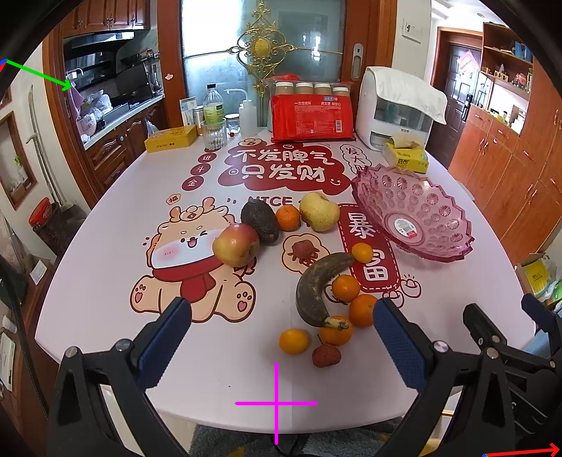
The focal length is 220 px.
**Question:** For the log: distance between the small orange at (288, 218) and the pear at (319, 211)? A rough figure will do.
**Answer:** 2 inches

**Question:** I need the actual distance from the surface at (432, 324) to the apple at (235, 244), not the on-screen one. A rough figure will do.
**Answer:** 13 inches

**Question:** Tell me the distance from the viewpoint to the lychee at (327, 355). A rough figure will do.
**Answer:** 9 inches

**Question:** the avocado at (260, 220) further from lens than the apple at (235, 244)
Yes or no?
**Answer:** yes

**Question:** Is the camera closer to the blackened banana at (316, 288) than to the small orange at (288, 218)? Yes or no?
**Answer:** yes

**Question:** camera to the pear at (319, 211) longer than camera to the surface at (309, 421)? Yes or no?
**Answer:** yes

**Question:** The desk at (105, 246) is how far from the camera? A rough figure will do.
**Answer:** 14 inches

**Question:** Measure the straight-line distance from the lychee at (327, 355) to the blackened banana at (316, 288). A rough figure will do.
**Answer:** 3 inches

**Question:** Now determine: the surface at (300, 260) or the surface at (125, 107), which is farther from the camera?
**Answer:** the surface at (125, 107)

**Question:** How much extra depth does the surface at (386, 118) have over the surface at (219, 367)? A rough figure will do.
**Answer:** 13 inches

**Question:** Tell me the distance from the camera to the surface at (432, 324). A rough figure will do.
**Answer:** 10 inches

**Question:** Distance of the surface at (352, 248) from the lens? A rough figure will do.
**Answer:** 13 inches

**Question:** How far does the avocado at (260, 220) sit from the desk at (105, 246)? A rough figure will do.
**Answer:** 13 inches

